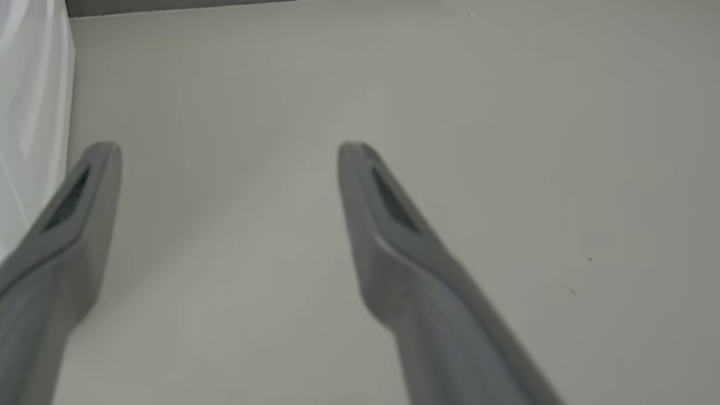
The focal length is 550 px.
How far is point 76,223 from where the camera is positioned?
82 millimetres

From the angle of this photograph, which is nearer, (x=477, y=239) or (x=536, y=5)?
(x=477, y=239)

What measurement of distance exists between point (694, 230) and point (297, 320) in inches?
19.29

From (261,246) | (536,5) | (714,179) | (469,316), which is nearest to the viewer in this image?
(469,316)

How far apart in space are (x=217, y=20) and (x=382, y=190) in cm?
86.4

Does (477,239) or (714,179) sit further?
(714,179)

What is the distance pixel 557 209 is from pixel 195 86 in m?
0.498

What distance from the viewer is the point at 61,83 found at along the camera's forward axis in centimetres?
64.2

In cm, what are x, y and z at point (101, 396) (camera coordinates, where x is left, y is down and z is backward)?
(23.6, 18.3, -49.3)

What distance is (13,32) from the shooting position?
41.9cm

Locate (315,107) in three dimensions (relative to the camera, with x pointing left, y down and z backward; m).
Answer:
(0.062, -0.134, -0.782)

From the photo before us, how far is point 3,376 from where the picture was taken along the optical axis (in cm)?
6.1

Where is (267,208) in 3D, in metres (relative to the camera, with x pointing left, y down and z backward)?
(0.110, 0.007, -0.660)

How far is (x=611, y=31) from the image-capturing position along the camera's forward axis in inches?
39.88

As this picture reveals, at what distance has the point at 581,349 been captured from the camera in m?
0.628

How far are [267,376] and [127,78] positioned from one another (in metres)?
0.479

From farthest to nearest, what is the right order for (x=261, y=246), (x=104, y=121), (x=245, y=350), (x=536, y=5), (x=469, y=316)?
1. (x=536, y=5)
2. (x=104, y=121)
3. (x=261, y=246)
4. (x=245, y=350)
5. (x=469, y=316)

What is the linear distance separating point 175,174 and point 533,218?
1.416ft

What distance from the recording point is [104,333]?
0.526m

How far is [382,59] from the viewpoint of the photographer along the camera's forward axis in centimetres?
87.1

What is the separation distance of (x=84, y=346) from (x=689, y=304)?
0.630 m

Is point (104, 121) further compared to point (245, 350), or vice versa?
point (104, 121)

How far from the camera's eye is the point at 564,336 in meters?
0.636
